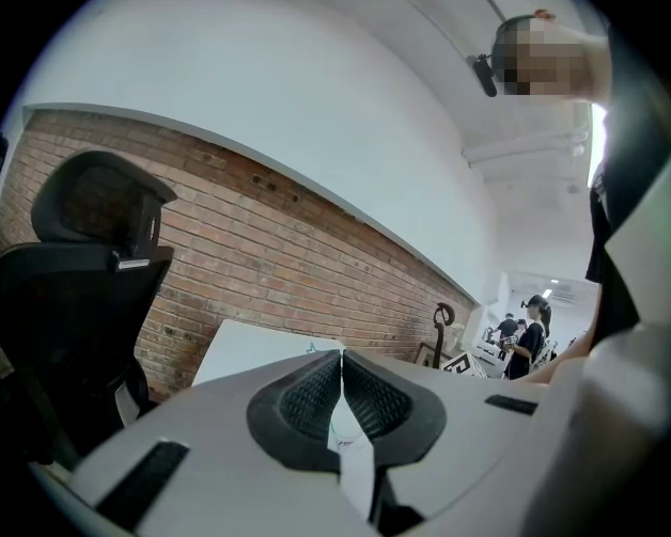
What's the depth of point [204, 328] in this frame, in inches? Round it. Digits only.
23

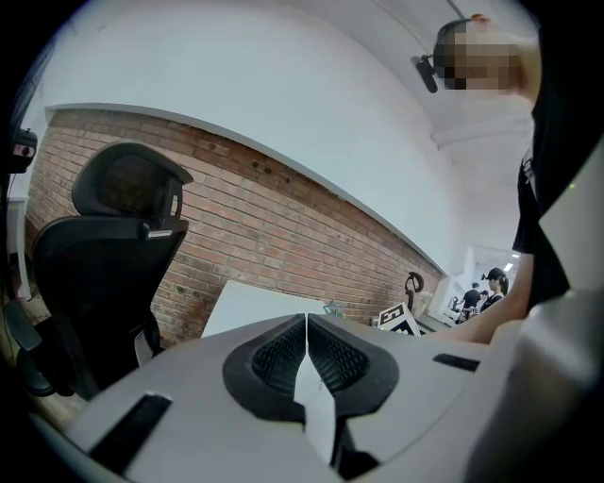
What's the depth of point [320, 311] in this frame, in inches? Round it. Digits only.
30

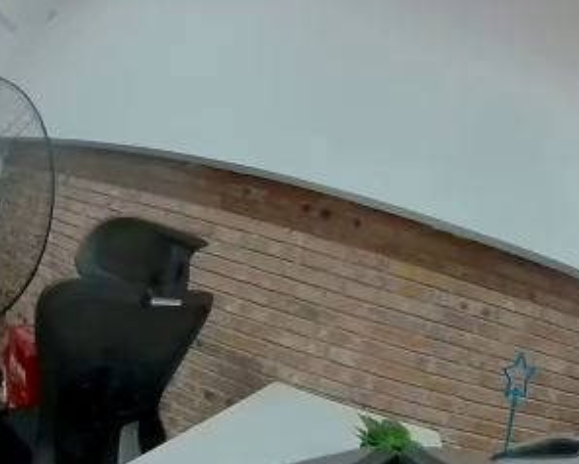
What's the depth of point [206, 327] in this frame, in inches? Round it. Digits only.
44

